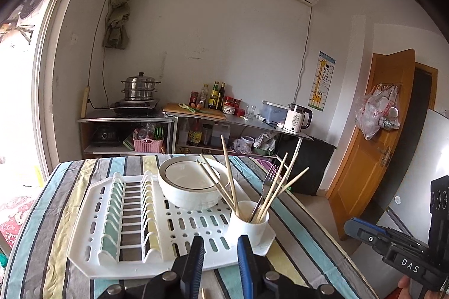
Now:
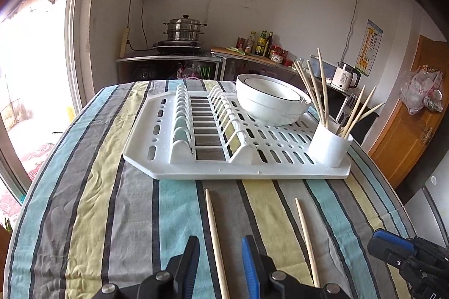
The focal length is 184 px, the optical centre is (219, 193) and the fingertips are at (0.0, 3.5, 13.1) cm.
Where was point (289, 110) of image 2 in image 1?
[205, 199]
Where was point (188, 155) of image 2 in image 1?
[111, 260]
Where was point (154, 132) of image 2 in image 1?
[91, 230]
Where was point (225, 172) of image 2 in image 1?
[140, 273]
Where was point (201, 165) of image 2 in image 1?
[123, 266]
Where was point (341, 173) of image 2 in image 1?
[259, 251]
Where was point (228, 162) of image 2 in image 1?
[143, 262]
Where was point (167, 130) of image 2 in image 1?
[100, 228]
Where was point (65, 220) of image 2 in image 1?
out of view
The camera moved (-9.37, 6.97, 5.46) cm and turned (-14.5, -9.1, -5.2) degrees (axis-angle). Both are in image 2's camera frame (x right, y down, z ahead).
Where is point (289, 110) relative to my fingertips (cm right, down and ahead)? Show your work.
Same point in image 1: (205, 199)
Lens distortion: too large to triangulate
Estimated depth ≈ 27.6 cm
Right of the camera ≈ 12.0 cm
Down from the camera ≈ -14.3 cm
From the fingertips = (right, down, depth) − fingertips = (12.0, -14.3, 27.6) − (0.0, 3.5, 13.1) = (12.0, -17.8, 14.5) cm
Between the fingers? no
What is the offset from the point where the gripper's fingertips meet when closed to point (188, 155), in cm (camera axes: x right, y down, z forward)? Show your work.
Same point in image 1: (111, 260)
Lens distortion: too large to triangulate
Estimated depth ≈ 21.5 cm
Right of the camera ≈ -3.8 cm
Down from the camera ≈ -4.6 cm
From the fingertips = (right, down, depth) − fingertips = (-3.8, -4.6, 21.5) − (0.0, 3.5, 13.1) = (-3.8, -8.1, 8.4) cm
Between the fingers? no
